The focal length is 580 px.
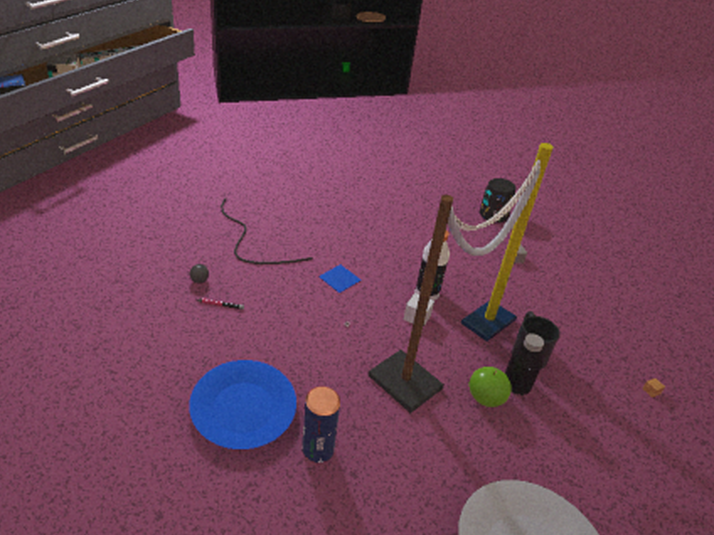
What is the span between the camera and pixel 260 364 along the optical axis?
1.075 m

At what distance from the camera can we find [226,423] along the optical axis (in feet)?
3.248

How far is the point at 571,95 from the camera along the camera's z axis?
2.231 meters

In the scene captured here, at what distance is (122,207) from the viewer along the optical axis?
4.692 feet

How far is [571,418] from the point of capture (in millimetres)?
1095

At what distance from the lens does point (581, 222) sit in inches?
62.07

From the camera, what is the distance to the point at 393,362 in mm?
1123

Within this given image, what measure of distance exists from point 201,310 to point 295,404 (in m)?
0.312

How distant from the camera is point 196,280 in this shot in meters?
1.224

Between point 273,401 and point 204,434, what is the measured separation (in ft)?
0.454

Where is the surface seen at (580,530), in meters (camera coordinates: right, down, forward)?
(0.318, 0.381, 0.920)

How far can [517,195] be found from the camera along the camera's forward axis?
1.011 meters

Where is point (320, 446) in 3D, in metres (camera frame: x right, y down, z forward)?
(-0.059, 0.279, 0.928)

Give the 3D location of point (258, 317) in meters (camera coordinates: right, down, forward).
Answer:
(-0.204, 0.103, 1.192)

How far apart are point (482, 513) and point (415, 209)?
816mm

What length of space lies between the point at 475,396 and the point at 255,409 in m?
0.386
